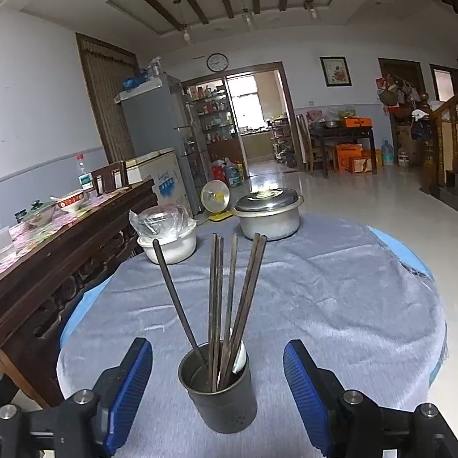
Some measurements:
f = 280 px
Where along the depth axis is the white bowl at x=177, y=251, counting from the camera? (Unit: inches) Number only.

30.3

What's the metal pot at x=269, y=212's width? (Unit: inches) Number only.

6.8

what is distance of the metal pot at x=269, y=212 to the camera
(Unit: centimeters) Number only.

71.7

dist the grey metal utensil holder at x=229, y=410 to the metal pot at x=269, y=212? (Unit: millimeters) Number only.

553

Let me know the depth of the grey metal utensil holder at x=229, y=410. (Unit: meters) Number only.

0.277

